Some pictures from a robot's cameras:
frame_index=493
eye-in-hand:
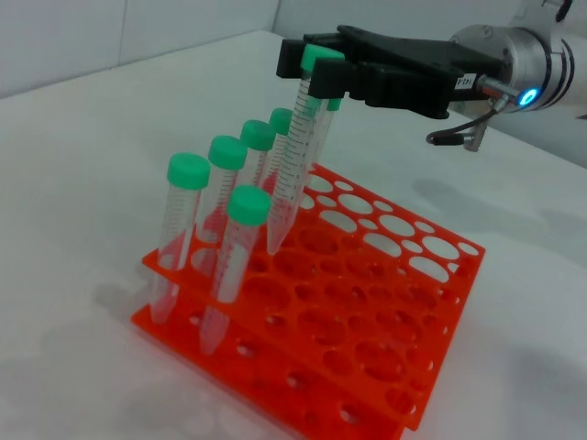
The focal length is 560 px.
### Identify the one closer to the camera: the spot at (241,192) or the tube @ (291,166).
the spot at (241,192)

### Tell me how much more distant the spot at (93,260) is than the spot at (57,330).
~53mm

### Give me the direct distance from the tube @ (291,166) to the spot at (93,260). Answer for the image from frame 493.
~145mm

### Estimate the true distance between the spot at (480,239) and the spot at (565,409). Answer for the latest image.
~201mm

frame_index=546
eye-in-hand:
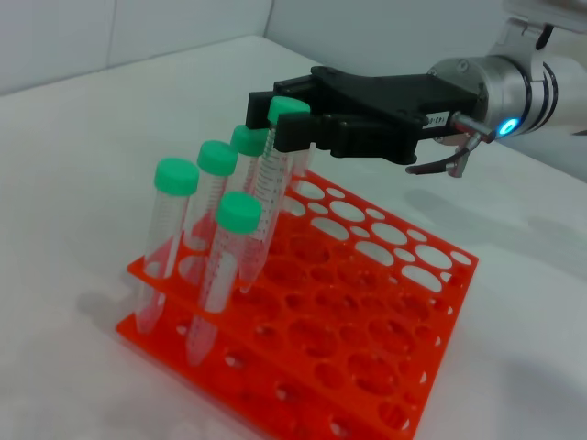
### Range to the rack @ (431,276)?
~444mm

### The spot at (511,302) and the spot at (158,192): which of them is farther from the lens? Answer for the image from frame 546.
the spot at (511,302)

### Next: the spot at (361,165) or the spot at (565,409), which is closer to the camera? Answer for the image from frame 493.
the spot at (565,409)

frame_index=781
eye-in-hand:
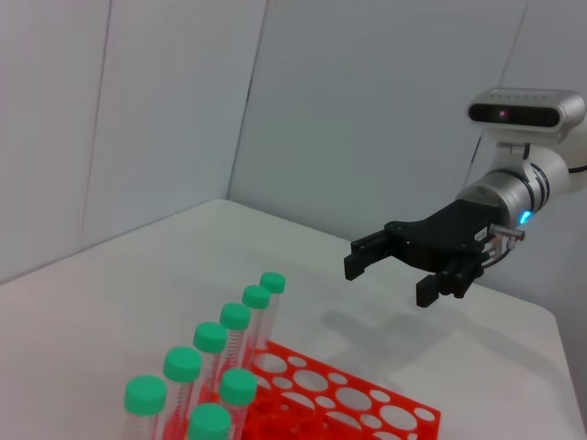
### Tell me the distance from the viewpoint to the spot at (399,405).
~458mm

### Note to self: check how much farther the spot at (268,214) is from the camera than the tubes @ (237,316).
~601mm

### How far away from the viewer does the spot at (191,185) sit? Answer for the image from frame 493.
~266mm

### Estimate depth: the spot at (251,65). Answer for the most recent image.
~957mm

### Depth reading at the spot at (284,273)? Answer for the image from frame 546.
~340mm

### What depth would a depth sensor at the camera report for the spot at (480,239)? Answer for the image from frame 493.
~551mm

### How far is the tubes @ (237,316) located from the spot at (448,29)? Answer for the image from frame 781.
~659mm

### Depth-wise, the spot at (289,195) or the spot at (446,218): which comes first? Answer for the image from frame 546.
the spot at (289,195)

